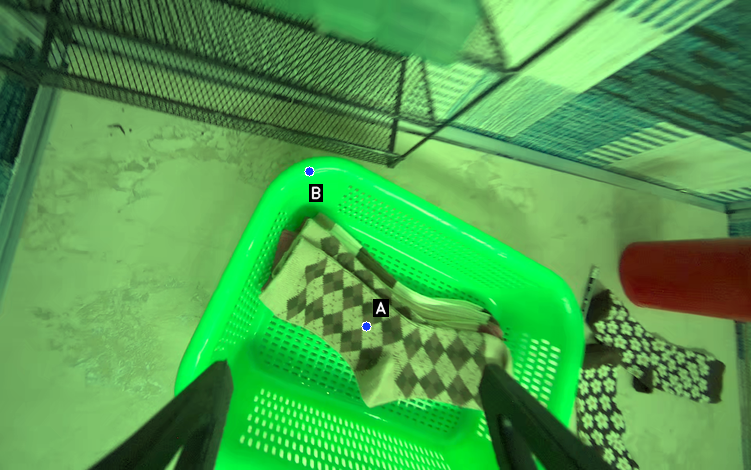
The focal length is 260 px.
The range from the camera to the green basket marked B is twenty-four centimetres.
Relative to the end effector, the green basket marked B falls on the left.
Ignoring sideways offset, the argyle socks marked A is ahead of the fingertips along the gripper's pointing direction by fifteen centimetres.
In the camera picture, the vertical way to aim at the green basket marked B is up.
